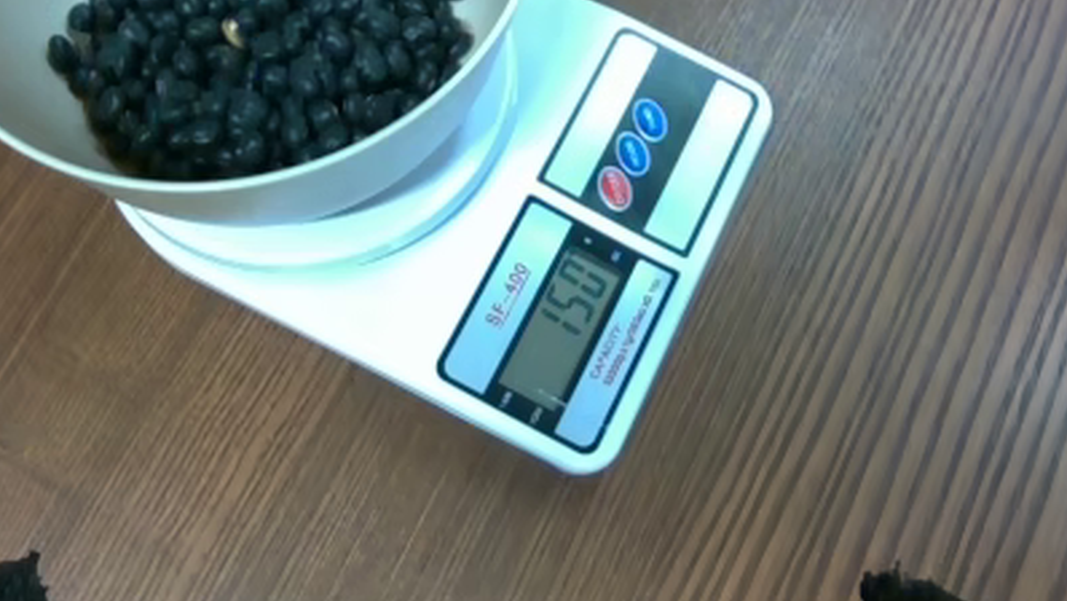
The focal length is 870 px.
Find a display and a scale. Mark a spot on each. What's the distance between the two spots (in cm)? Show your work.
Display: pixel (585, 283), depth ≈ 28.2 cm
Scale: pixel (494, 283), depth ≈ 27.9 cm
Difference across the image ≈ 2.9 cm
Depth difference = 28.2 - 27.9 = 0.3 cm
Distance = √(difference across the image² + depth difference²) = √(2.9² + 0.3²) = 2.9 cm
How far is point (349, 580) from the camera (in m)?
0.274
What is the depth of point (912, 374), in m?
0.292
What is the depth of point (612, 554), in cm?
27.6
